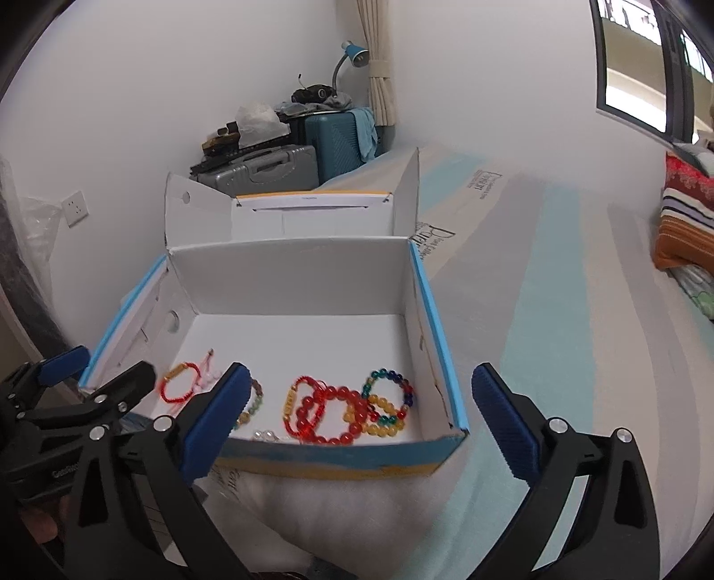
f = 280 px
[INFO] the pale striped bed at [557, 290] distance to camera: 0.429 m
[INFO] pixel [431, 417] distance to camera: 0.208 m
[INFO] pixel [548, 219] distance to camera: 0.691 m
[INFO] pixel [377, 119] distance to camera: 1.098 m
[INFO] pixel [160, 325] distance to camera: 0.291 m
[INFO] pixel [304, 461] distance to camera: 0.167 m
